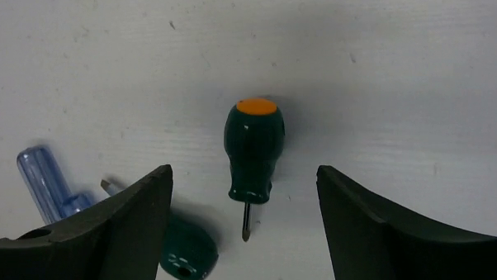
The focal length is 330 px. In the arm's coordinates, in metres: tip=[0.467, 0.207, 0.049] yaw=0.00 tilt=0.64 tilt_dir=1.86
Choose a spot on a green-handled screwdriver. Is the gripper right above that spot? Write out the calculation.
Green-handled screwdriver: pixel (253, 140)
Going straight down, the gripper lands at: (254, 155)
Gap right in the image: about -0.001 m
Gap up in the image: about 0.009 m
Image right, in the arm's axes = (cos(yaw), sin(yaw)) = (cos(0.00), sin(0.00)) = (1.000, 0.000)
Image up, in the arm's axes = (-sin(yaw), cos(yaw)) = (0.000, 1.000)
Move = gap right * image right + gap up * image up = -0.001 * (1.000, 0.000) + 0.009 * (0.000, 1.000) = (-0.001, 0.009) m
Target = tip + move = (0.467, 0.207) + (-0.001, 0.009) = (0.466, 0.216) m
Distance to move = sqrt((-0.001)^2 + 0.009^2) = 0.009 m
Lined up (within 0.02 m)? 0.009 < 0.02, so yes
